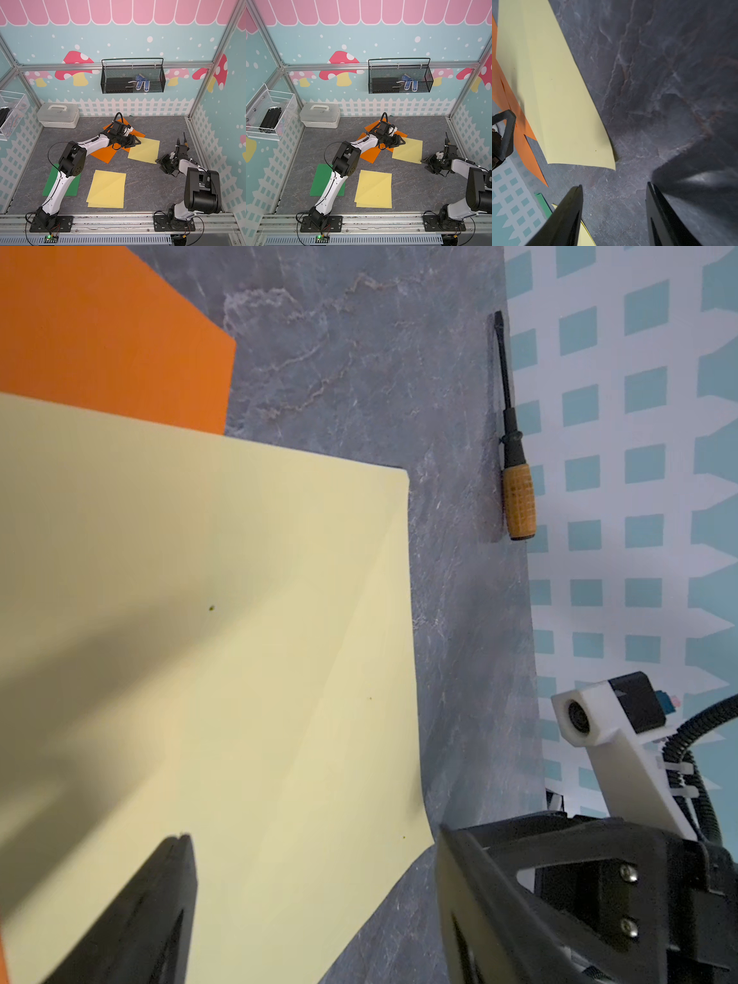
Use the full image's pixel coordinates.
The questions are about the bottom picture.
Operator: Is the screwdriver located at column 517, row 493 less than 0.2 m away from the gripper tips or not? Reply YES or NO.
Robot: NO
